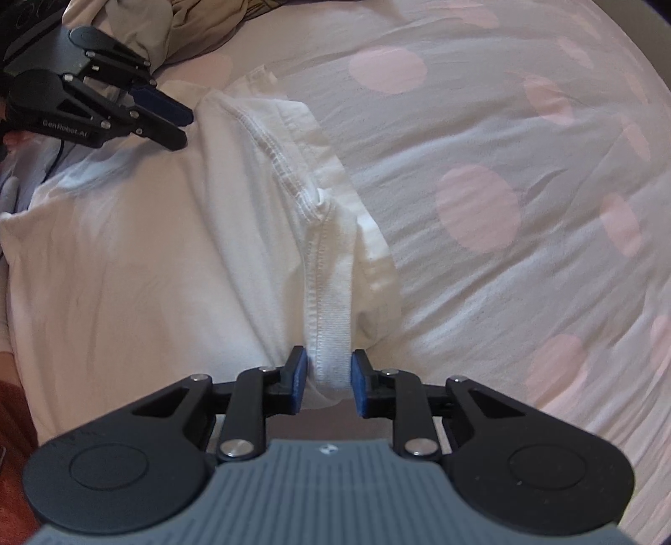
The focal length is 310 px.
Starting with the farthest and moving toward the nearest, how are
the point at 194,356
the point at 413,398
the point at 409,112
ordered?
the point at 409,112
the point at 194,356
the point at 413,398

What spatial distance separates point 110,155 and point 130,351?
0.167m

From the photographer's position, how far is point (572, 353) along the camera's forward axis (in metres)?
0.181

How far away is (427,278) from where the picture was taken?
18.8 cm

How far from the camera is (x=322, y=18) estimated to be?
230 mm

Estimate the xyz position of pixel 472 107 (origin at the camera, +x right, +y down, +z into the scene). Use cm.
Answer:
(11.5, -14.7, 21.2)

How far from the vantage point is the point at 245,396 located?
0.250 feet

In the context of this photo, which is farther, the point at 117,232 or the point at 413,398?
the point at 117,232

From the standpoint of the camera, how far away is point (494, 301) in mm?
187

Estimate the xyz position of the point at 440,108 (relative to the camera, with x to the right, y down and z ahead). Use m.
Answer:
(0.084, -0.139, 0.211)

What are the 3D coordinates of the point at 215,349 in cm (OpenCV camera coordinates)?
(-6.8, 3.8, 17.0)

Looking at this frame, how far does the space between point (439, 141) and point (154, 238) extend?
21.5 cm

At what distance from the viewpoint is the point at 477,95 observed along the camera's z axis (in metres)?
0.215

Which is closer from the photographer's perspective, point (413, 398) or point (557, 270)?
point (413, 398)

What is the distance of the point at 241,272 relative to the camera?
15.7cm

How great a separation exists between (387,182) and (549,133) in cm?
17.6

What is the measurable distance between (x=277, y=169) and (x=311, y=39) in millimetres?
180

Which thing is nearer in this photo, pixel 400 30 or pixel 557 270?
pixel 557 270

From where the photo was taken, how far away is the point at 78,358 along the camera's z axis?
0.580 ft

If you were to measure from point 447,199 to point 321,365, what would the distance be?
138 mm

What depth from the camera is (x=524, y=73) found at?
223 mm

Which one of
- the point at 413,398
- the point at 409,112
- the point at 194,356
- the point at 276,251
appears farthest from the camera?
the point at 409,112

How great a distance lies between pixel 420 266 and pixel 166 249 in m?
0.166
